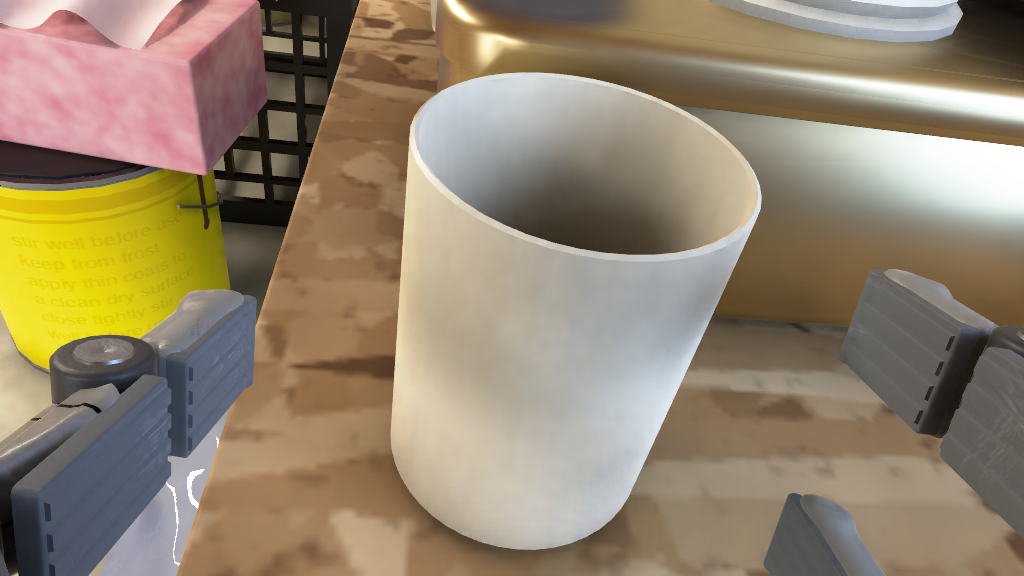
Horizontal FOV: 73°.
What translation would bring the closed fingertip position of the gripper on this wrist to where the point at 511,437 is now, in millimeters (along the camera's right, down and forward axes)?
(-6, 13, 19)

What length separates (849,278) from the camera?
28.0 centimetres

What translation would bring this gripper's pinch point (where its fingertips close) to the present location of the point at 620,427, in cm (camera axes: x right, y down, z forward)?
(2.0, 1.1, 2.0)

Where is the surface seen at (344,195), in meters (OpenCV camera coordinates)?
(-0.077, -0.043, 0.321)

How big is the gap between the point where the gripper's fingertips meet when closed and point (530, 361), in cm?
0.7

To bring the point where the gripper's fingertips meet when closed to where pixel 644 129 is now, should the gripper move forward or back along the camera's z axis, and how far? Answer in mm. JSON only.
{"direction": "forward", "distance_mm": 45}

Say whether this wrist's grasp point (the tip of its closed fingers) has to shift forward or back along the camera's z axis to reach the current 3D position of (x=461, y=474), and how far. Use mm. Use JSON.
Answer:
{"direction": "forward", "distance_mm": 34}

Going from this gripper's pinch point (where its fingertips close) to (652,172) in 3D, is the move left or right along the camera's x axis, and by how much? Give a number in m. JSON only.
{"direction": "right", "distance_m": 0.034}

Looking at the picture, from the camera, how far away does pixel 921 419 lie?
117mm

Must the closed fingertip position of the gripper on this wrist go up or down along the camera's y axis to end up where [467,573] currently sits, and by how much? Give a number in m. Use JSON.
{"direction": "down", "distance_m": 0.057}

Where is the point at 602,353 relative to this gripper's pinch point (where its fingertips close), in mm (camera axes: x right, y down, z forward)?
(13, -8, -1)

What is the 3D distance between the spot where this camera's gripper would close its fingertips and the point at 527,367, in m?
0.006

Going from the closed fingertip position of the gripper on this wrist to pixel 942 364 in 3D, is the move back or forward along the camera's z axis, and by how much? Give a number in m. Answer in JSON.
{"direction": "back", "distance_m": 0.031}

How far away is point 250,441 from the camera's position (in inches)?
8.46

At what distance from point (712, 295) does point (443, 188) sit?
0.202 feet

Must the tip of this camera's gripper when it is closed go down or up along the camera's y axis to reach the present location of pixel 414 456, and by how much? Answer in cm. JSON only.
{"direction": "down", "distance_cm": 2.4}

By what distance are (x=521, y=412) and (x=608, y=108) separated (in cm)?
8.8

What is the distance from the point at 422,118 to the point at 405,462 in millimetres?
98

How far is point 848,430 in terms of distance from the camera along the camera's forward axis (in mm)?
257

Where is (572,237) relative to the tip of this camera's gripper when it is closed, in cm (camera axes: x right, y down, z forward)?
(1.4, -3.8, 7.4)
